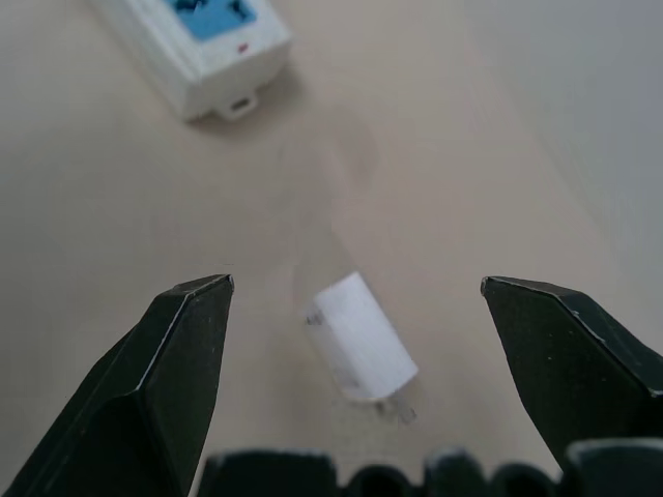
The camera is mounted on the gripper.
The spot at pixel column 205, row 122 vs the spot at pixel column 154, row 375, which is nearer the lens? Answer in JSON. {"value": "spot at pixel column 154, row 375"}
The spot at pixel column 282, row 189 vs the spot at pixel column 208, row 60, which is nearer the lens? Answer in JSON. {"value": "spot at pixel column 208, row 60"}
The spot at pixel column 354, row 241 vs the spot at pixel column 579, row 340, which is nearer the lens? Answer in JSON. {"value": "spot at pixel column 579, row 340"}
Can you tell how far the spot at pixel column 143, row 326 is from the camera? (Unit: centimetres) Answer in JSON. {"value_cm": 6.8}
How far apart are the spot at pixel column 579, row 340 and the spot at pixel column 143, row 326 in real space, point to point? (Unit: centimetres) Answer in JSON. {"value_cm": 7.2}
